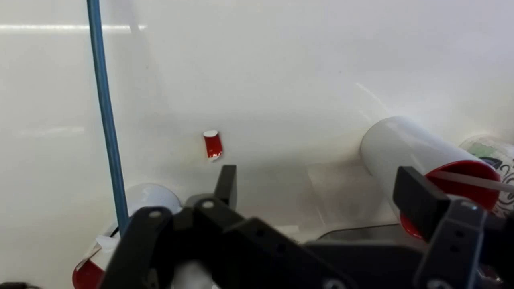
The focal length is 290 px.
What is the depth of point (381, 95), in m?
0.324
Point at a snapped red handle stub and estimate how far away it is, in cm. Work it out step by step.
Pixel: (211, 135)
Opposite edges: (210, 130), (216, 159)
Size in the image = √((216 − 210)² + (159 − 130)²) = 30 px
Real size ≈ 3.2 cm
Distance from the camera = focal length × real size ÷ size in the image = 290 × 3.2 ÷ 30 = 30.9 cm
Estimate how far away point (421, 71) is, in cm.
31.4
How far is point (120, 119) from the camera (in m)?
0.313
